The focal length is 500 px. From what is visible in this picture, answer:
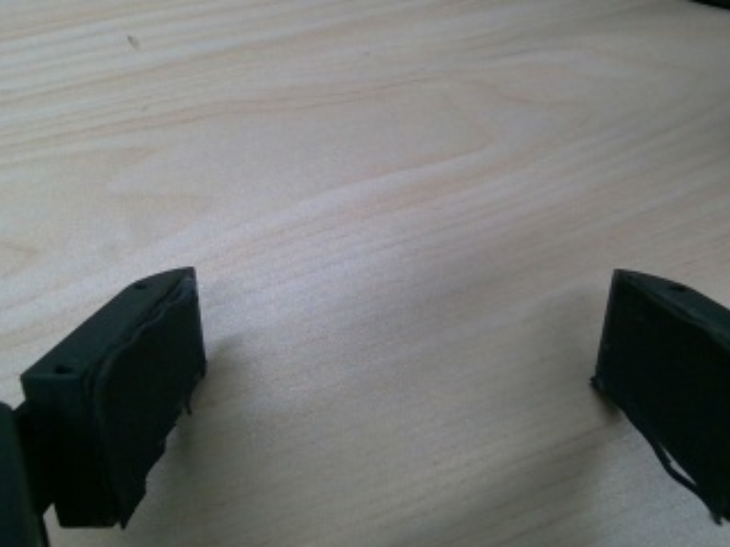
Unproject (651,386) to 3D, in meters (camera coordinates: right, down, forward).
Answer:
(0.048, 0.019, 0.084)

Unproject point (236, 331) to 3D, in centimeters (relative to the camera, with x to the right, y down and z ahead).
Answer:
(-3.1, 1.4, 11.9)

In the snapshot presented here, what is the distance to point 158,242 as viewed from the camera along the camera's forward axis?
12.8 cm

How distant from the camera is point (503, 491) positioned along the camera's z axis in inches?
4.18

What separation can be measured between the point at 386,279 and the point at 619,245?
6.5 cm

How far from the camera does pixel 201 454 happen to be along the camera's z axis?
0.106 meters

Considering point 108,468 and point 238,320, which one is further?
point 238,320

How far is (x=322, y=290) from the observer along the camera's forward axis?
125 mm

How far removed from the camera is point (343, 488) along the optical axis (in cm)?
10.5

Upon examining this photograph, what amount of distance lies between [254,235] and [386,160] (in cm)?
4.4

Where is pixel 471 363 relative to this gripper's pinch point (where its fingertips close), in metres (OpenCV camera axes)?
(0.016, 0.015, 0.006)

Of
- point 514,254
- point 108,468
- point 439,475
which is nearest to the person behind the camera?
point 108,468

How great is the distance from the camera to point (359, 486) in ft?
0.344

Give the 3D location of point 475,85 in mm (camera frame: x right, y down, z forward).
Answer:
(36, -61, 161)

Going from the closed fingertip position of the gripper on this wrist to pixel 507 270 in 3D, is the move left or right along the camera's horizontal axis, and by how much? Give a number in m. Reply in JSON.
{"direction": "right", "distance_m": 0.028}

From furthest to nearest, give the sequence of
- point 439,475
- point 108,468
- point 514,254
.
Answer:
point 514,254
point 439,475
point 108,468

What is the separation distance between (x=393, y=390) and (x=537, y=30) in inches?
5.50

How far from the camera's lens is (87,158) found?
0.141m

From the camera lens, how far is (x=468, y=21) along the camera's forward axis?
0.176 m

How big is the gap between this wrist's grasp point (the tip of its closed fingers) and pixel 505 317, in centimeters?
2.9

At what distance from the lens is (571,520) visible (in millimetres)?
105

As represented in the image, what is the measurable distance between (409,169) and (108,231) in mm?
84

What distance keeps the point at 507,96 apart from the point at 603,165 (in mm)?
37

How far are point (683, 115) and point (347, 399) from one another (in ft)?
0.458

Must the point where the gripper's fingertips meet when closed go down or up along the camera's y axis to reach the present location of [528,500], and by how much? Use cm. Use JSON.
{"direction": "down", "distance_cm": 4.2}

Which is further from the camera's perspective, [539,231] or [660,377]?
[539,231]
